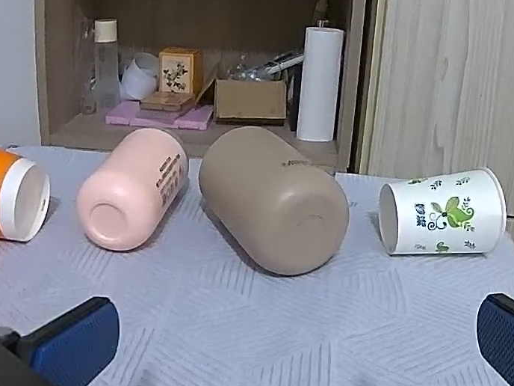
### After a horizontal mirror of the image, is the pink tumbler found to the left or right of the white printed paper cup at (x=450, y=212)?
Right.

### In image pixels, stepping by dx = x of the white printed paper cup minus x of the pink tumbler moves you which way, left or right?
Right.

